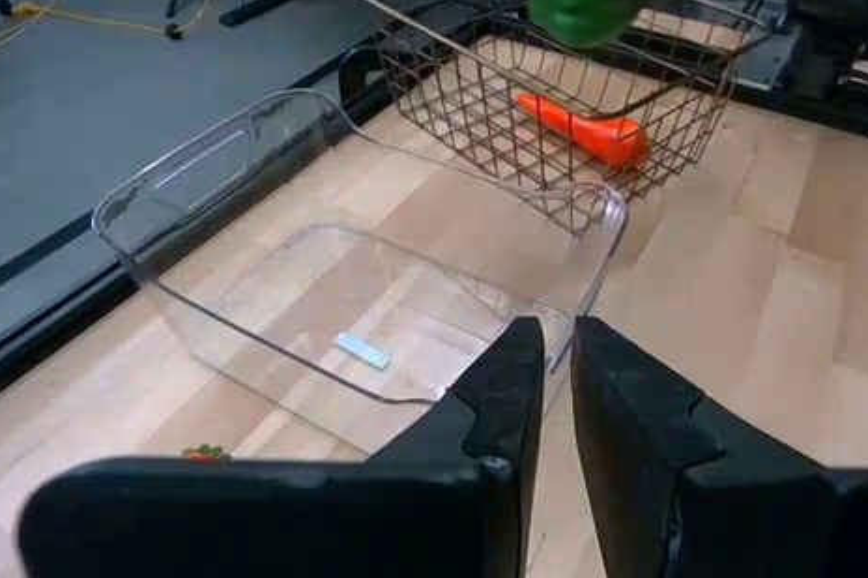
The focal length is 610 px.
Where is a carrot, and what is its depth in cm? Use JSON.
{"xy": [610, 139], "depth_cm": 51.0}
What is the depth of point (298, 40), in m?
2.540
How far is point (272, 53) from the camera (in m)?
2.460
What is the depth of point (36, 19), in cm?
265.1
